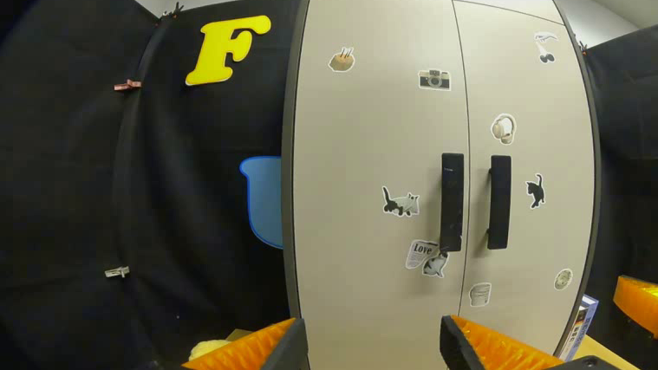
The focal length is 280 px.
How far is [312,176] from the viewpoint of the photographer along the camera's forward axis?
1.265ft

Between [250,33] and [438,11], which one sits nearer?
[438,11]

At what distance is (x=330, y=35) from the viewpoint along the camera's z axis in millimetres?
382

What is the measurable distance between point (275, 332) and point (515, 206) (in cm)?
37.9

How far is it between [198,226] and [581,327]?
1.128m

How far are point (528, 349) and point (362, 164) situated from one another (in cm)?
32.2

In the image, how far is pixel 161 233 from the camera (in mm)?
823

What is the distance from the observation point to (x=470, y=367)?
0.078 m

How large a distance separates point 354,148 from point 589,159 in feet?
1.344

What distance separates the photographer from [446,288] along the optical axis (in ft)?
1.195

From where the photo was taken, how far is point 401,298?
14.79 inches

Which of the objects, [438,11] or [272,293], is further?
[272,293]

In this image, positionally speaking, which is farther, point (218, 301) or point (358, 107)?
point (218, 301)

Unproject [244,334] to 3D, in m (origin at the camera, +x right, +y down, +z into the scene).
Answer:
(-0.327, 0.597, 0.826)

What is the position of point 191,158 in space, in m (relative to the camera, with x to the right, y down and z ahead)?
(-0.454, -0.100, 0.826)

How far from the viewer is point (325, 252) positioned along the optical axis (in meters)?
0.388

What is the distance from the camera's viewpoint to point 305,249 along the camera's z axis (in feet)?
1.286
